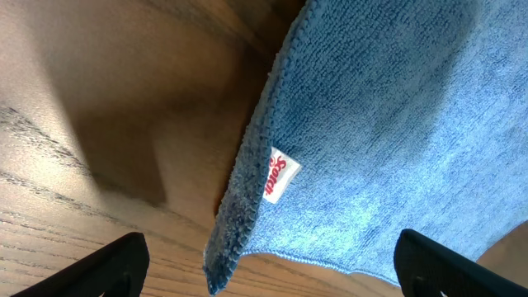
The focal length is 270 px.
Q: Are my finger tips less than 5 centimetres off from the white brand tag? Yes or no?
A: yes
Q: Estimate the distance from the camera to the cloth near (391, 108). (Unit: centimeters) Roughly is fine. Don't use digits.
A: thirteen centimetres
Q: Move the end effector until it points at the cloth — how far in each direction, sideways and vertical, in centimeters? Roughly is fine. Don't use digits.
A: right: six centimetres / up: three centimetres
